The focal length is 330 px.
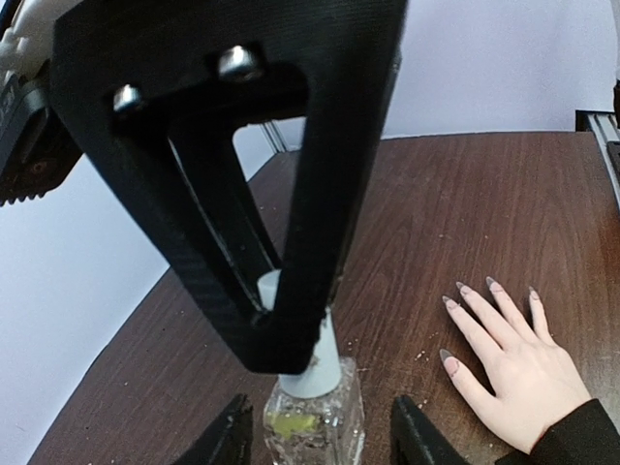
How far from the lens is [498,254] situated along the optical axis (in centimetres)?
31.6

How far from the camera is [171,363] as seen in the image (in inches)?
15.42

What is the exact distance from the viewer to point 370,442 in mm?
232

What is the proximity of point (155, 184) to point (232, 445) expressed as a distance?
2.42 inches

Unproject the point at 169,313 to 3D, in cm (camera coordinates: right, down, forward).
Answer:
(-23.9, 11.4, 47.8)

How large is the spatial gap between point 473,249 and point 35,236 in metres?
0.651

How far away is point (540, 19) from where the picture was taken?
35.4cm

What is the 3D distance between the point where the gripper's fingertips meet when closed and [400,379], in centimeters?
19.8

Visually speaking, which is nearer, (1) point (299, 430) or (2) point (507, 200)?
(1) point (299, 430)

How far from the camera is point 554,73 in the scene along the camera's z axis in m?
0.403

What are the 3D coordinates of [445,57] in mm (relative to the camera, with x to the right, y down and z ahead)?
(224, -326, 484)

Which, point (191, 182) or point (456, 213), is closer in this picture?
point (191, 182)

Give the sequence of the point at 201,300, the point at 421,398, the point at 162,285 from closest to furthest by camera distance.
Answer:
the point at 201,300 < the point at 421,398 < the point at 162,285

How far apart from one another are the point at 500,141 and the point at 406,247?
271 millimetres

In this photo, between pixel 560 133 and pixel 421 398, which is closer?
pixel 421 398

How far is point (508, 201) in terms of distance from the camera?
1.196 ft

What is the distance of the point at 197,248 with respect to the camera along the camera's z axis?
62mm

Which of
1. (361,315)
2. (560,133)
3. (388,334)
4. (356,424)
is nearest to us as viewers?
(356,424)

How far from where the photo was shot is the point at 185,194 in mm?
64

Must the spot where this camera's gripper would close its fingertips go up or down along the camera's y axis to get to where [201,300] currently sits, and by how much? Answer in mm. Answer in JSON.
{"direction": "up", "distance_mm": 41}

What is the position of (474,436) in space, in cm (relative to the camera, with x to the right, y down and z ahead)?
(12.0, 14.9, 20.0)

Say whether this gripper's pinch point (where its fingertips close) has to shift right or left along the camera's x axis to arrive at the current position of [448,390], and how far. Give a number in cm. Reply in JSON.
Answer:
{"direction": "right", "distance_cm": 10.7}

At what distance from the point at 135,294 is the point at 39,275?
193 millimetres

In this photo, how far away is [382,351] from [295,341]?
251mm

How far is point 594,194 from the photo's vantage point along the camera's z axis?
305 millimetres

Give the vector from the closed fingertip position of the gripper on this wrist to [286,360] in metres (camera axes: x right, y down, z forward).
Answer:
(-0.008, -0.027, -0.024)

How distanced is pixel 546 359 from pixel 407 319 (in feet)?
0.473
